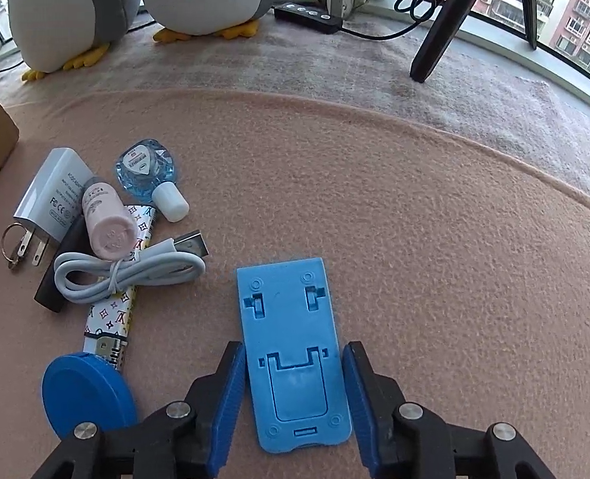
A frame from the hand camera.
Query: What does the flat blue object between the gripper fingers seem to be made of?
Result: It seems to be made of plastic.
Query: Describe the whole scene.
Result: A flat blue object lies on a brownish cloth between the two fingers of a gripper. To its left is a cluster of small things, including a charger, a cable, little bottles and a round blue object. Yellow-footed figures stand at the back, and buildings show through a window at the top right.
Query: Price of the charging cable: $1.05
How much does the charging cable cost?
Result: $1.05
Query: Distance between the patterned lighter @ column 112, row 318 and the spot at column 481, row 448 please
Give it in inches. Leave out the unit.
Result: 5.7
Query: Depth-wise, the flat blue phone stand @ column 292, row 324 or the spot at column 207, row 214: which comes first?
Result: flat blue phone stand @ column 292, row 324
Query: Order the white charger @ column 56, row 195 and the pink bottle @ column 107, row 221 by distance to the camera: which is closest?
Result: pink bottle
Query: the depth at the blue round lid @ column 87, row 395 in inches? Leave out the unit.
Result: 3.7
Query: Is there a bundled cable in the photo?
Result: Yes, there is.
